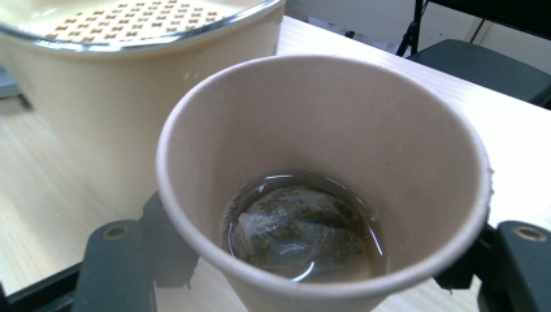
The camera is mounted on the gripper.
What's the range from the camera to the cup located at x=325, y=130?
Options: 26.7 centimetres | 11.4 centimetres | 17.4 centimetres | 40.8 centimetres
11.4 centimetres
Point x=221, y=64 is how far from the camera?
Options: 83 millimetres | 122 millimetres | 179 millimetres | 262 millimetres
122 millimetres
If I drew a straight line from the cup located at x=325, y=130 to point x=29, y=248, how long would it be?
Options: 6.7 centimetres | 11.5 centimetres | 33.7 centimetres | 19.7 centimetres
19.7 centimetres
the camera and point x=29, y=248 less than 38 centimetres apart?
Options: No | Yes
Yes
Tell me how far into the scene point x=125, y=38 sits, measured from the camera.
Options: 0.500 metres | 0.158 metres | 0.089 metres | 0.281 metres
0.158 metres
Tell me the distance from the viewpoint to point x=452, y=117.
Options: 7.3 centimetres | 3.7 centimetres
7.3 centimetres
